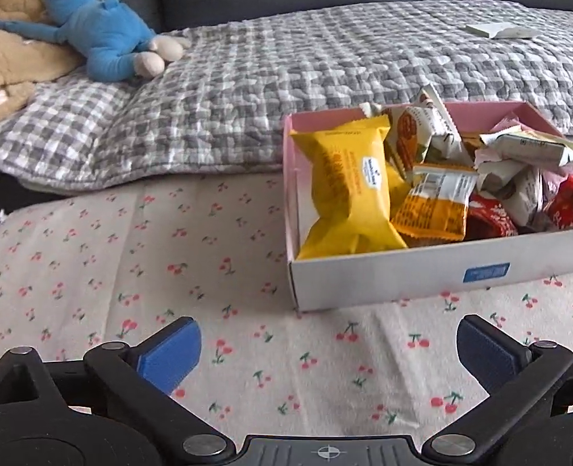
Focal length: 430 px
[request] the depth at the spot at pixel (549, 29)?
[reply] Approx. 53.7cm
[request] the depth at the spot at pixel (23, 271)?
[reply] Approx. 34.7cm
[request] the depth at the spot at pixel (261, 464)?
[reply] Approx. 5.9cm
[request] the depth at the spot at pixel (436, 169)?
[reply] Approx. 29.4cm
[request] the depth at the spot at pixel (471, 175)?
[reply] Approx. 27.8cm
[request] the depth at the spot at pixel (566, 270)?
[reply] Approx. 25.5cm
